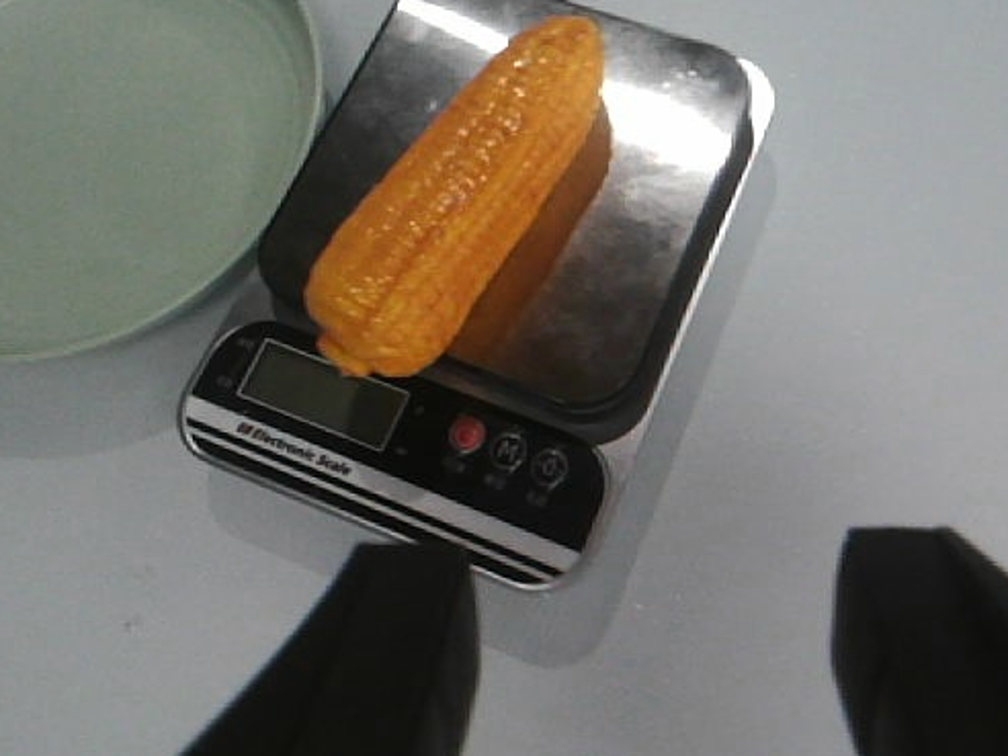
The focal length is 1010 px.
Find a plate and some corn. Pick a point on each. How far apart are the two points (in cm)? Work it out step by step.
Plate: pixel (152, 70), depth ≈ 40.3 cm
Corn: pixel (398, 277), depth ≈ 28.9 cm
Difference in the image plane ≈ 15.2 cm
Depth difference = 40.3 - 28.9 = 11.4 cm
Total distance = √(difference in the image plane² + depth difference²) = √(15.2² + 11.4²) = 19.0 cm
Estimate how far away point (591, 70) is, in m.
0.323
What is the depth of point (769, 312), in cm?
35.9
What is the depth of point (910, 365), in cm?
34.9
